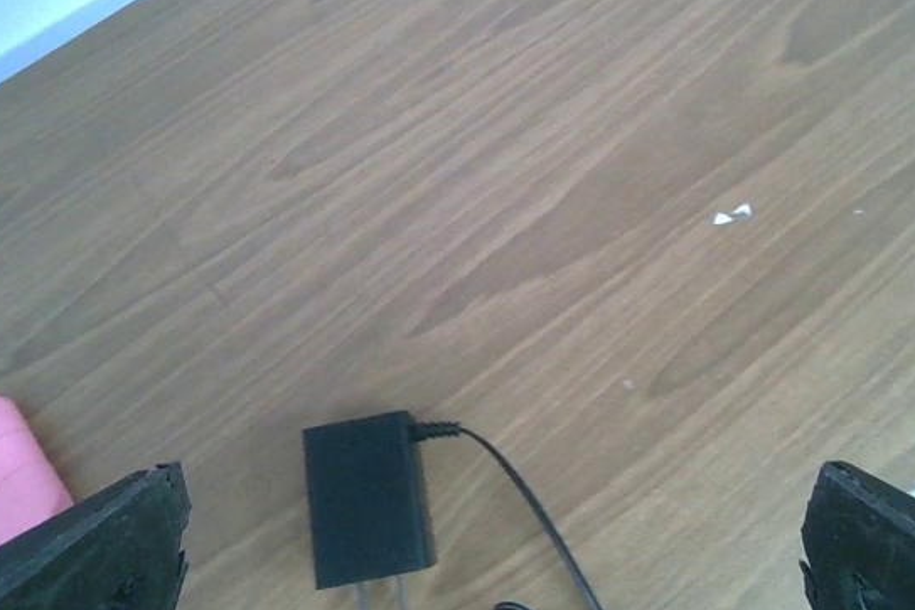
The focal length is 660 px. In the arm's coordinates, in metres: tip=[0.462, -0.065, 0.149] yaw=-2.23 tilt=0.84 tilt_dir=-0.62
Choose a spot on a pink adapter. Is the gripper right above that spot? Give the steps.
Pink adapter: at (7, 487)
Spot straight below the gripper: (513, 530)
Error right in the picture ≈ -0.168 m
Error up in the picture ≈ 0.014 m
Picture right, in the arm's axes = (cos(yaw), sin(yaw)) = (cos(-2.23), sin(-2.23)) = (-0.612, -0.790)
Picture up, in the arm's axes = (-sin(yaw), cos(yaw)) = (0.790, -0.612)
Move = error right × picture right + error up × picture up = -0.168 × (-0.612, -0.790) + 0.014 × (0.790, -0.612) = (0.114, 0.124) m
Target = tip + move = (0.462, -0.065) + (0.114, 0.124) = (0.576, 0.059) m
Length of the move = √(0.114² + 0.124²) = 0.168 m
Lined up (within 0.02 m)? 0.168 ≥ 0.02, so no
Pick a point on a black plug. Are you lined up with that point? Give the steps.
Black plug: at (371, 526)
Spot straight below the gripper: (513, 530)
Error right in the picture ≈ -0.042 m
Error up in the picture ≈ 0.000 m
Picture right, in the arm's axes = (cos(yaw), sin(yaw)) = (cos(-2.23), sin(-2.23)) = (-0.612, -0.790)
Picture up, in the arm's axes = (-sin(yaw), cos(yaw)) = (0.790, -0.612)
Move = error right × picture right + error up × picture up = -0.042 × (-0.612, -0.790) + 0.000 × (0.790, -0.612) = (0.026, 0.033) m
Target = tip + move = (0.462, -0.065) + (0.026, 0.033) = (0.488, -0.032) m
Length of the move = √(0.026² + 0.033²) = 0.042 m
Lined up (within 0.02 m)? 0.042 ≥ 0.02, so no
